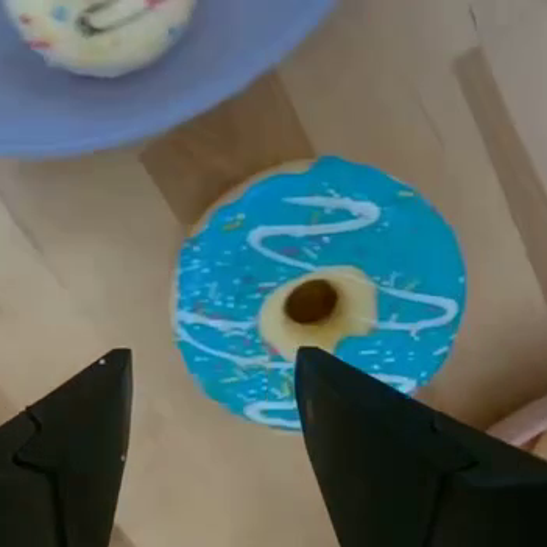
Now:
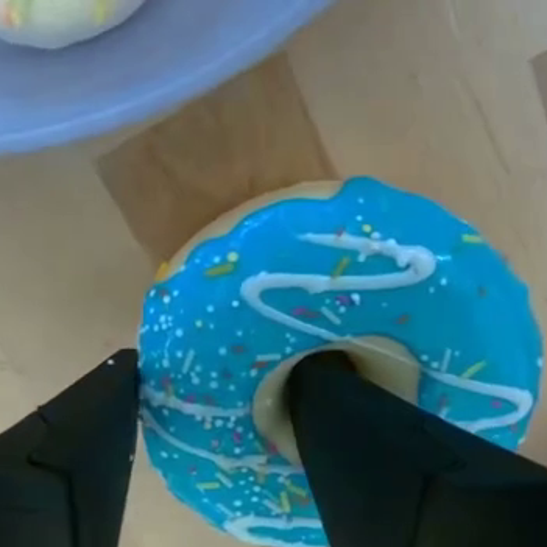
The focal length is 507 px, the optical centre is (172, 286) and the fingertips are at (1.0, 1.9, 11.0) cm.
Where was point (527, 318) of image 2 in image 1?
[451, 248]
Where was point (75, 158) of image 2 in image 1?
[126, 155]
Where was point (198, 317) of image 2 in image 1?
[219, 259]
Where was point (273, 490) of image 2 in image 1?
[277, 380]
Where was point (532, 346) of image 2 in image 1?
[454, 267]
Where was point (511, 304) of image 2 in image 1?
[437, 238]
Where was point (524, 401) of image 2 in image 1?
[451, 307]
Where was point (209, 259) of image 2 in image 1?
[225, 219]
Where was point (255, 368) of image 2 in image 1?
[259, 292]
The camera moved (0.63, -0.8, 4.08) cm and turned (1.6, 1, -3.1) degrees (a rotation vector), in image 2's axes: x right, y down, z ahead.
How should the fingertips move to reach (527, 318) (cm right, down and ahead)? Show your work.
Same point in image 1: (451, 248)
Lens distortion: small
Without the rotation = (451, 248) rotated by (-1.6, -1, 3.1) degrees = (440, 277)
Shift in x = 440 − 527 = -87 px
Pixels from centre = 440 − 172 = 268 px
Depth = (focal length × move right − pixels from centre × move ahead) / shift = (507 × 0.63 − 268 × 4.08) / (-87) = (319.41 − 1093.44) / (-87) = -774.03 / (-87) = 8.9 cm
Right of the camera = (x − centre x) × depth / focal length = (527 − 172) × 8.9 / 507 = 6.2 cm
Down from the camera = (y − centre y) × depth / focal length = (318 − 286) × 8.9 / 507 = 0.6 cm
Offset = (right, down, depth) − fingertips = (6.2, 0.6, 8.9) − (1.0, 1.9, 11.0) = (5.2, -1.3, -2.1) cm
Between the fingers? no
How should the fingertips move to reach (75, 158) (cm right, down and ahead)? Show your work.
Same point in image 1: (126, 155)
Lens distortion: small
Without the rotation = (126, 155) rotated by (-1.6, -1, 3.1) degrees = (124, 167)
Shift in x = 124 − 75 = 49 px
Pixels from centre = 124 − 172 = -48 px
Depth = (focal length × move right − pixels from centre × move ahead) / shift = (507 × 0.63 − (-48) × 4.08) / 49 = (319.41 − (-195.84)) / 49 = 515.25 / 49 = 10.5 cm
Right of the camera = (x − centre x) × depth / focal length = (75 − 172) × 10.5 / 507 = -2.0 cm
Down from the camera = (y − centre y) × depth / focal length = (158 − 286) × 10.5 / 507 = -2.7 cm
Offset = (right, down, depth) − fingertips = (-2.0, -2.7, 10.5) − (1.0, 1.9, 11.0) = (-3.0, -4.6, -0.5) cm
Between the fingers? no
